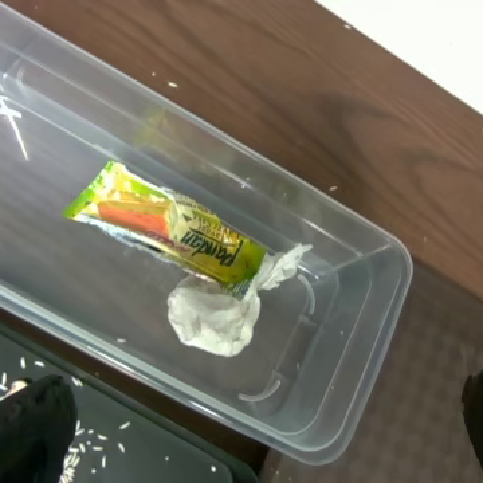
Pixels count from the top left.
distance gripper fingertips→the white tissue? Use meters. 0.195
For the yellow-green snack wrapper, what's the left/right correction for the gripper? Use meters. 0.079 left
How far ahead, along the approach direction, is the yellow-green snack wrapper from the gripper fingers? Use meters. 0.206
